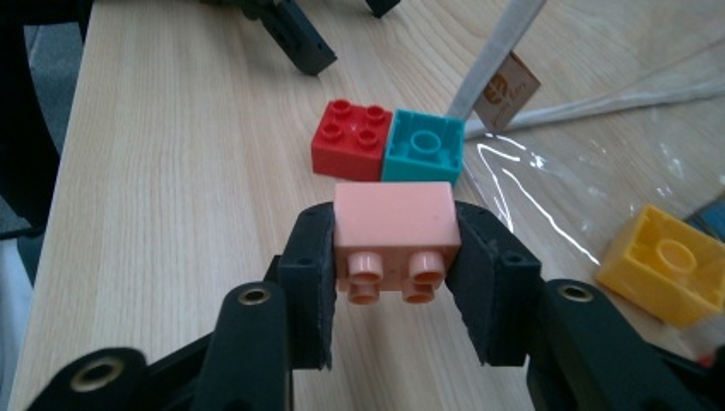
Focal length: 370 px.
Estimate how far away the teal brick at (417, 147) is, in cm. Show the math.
True size ~ 3.1 cm
Endpoints: (389, 144), (462, 153)
Size in pixels = sqrt((462 - 389)**2 + (153 - 144)**2) = 74 px
Depth = focal length * true size / size in pixels = 370 * 3.1 / 74 = 15.5 cm
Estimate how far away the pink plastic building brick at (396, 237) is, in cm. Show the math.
True size ~ 2.6 cm
Endpoints: (395, 184), (397, 290)
Size in pixels = sqrt((397 - 395)**2 + (290 - 184)**2) = 106 px
Depth = focal length * true size / size in pixels = 370 * 2.6 / 106 = 9.1 cm
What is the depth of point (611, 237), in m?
0.163
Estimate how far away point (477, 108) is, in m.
0.165
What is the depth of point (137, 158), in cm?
17.6
